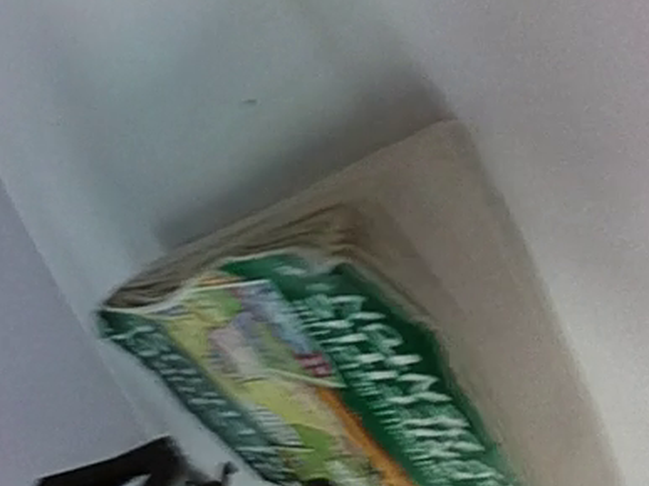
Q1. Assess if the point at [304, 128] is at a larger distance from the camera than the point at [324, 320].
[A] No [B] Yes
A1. B

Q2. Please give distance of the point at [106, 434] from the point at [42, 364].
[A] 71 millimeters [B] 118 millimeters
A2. B

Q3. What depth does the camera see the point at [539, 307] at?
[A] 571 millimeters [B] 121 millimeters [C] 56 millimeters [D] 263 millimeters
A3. B

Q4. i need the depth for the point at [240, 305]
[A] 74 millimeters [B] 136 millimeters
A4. B

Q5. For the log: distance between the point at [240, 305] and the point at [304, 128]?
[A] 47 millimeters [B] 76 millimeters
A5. A

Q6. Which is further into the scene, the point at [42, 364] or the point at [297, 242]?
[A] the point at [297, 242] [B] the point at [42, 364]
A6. B

